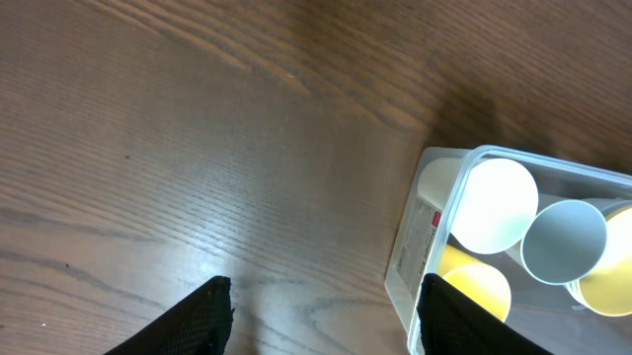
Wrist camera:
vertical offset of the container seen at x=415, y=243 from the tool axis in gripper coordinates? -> down: 11.1 cm
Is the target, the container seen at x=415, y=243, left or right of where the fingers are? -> right
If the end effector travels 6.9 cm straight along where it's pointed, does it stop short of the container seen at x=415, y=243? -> yes
